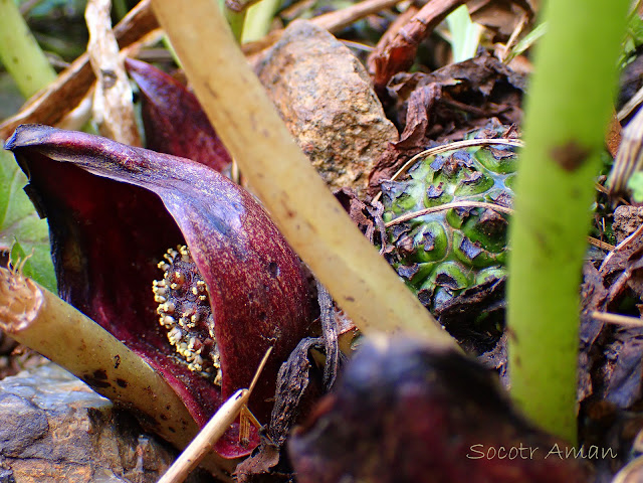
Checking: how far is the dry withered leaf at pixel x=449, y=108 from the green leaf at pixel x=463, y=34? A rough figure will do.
2 cm.
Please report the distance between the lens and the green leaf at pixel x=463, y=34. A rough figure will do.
15 cm.
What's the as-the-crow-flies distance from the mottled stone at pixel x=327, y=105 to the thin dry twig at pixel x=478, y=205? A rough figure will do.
3 cm.
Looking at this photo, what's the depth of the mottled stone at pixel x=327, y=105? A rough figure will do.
13 cm.
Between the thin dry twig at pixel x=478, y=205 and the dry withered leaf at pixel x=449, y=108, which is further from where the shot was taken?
The dry withered leaf.
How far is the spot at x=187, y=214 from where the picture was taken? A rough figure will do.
10 cm.
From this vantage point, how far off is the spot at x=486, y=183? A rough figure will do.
11 cm.
